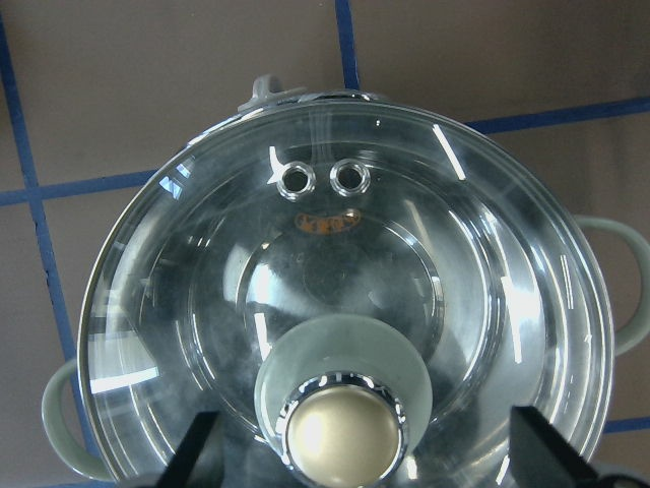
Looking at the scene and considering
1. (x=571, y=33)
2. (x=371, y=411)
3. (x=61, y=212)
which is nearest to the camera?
(x=371, y=411)

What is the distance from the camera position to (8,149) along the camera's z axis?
0.338 m

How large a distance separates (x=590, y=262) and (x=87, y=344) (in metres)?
0.226

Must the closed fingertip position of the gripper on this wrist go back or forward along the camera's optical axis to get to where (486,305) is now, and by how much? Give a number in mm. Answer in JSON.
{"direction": "forward", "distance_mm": 86}

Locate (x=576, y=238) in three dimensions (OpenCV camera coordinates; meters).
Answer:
(0.105, -0.001, 0.201)

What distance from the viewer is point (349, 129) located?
0.203 metres

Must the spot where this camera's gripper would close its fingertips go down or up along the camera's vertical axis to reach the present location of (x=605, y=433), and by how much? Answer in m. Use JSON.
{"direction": "down", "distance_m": 0.088}

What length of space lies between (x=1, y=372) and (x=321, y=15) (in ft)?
1.193

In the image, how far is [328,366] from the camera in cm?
16.5

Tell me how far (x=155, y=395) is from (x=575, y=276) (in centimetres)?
20.8

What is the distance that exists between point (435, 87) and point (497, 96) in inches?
1.69

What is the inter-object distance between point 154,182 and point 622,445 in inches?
15.22

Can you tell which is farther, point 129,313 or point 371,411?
point 129,313

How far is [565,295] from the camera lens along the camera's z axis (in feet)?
0.694

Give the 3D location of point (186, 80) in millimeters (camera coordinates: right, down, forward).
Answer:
(-101, -112, 327)

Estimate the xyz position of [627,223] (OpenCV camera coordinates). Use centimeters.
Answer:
(21.1, -1.3, 33.4)

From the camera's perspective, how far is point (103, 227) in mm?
345

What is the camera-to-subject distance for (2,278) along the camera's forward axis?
1.162 ft

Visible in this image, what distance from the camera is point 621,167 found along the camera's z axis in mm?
328

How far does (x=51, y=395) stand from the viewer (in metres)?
0.237

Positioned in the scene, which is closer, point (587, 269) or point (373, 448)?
point (373, 448)

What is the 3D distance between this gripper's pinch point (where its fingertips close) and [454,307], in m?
0.116

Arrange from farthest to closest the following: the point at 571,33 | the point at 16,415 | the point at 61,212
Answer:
the point at 16,415 → the point at 61,212 → the point at 571,33

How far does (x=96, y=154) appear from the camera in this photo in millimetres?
337

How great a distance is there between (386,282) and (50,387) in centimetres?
18.3

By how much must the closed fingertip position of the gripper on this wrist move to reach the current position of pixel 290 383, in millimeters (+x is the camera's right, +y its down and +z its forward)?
(-25, -9, 8)

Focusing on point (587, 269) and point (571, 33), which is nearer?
point (587, 269)
